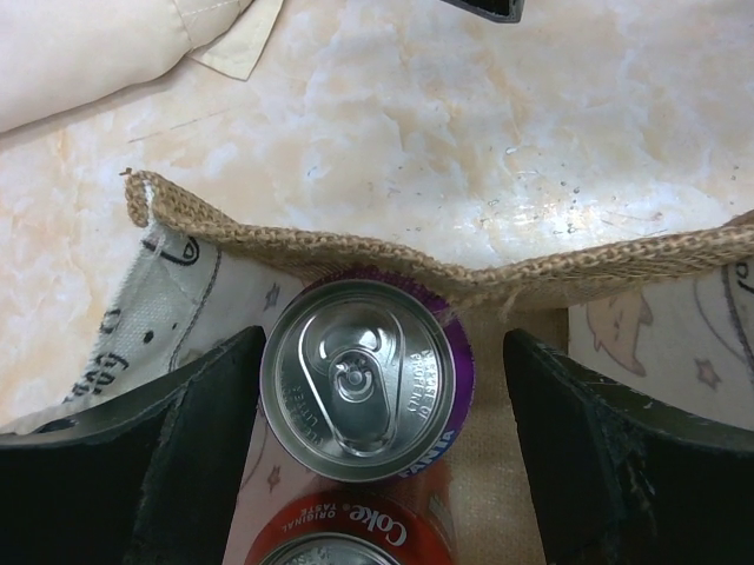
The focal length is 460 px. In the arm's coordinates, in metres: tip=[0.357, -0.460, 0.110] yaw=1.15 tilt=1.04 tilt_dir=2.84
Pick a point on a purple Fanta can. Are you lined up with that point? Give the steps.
Purple Fanta can: at (359, 381)
Where the gripper would land if lowered vertically: (385, 342)
Gap right in the picture ~ 0.000 m
Gap up in the picture ~ -0.011 m
Picture right, in the arm's axes = (cos(yaw), sin(yaw)) = (cos(1.15), sin(1.15)) = (0.408, 0.913)
Picture up, in the arm's axes = (-sin(yaw), cos(yaw)) = (-0.913, 0.408)
Move = gap right * picture right + gap up * picture up = 0.000 * (0.408, 0.913) + (-0.011) * (-0.913, 0.408) = (0.010, -0.004) m
Goal = tip + move = (0.357, -0.460) + (0.010, -0.004) = (0.367, -0.464) m
Length of the move = sqrt(0.010**2 + (-0.004)**2) = 0.011 m
Lined up (within 0.02 m)? 0.011 < 0.02, so yes
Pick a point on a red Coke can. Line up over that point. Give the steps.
Red Coke can: at (336, 536)
Where the gripper would land if lowered vertically: (385, 342)
Gap right in the picture ~ -0.008 m
Gap up in the picture ~ -0.051 m
Picture right, in the arm's axes = (cos(yaw), sin(yaw)) = (cos(1.15), sin(1.15)) = (0.408, 0.913)
Picture up, in the arm's axes = (-sin(yaw), cos(yaw)) = (-0.913, 0.408)
Move = gap right * picture right + gap up * picture up = -0.008 * (0.408, 0.913) + (-0.051) * (-0.913, 0.408) = (0.043, -0.028) m
Goal = tip + move = (0.357, -0.460) + (0.043, -0.028) = (0.400, -0.488) m
Length of the move = sqrt(0.043**2 + (-0.028)**2) = 0.051 m
Lined up before moving (within 0.02 m)? 0.051 >= 0.02, so no
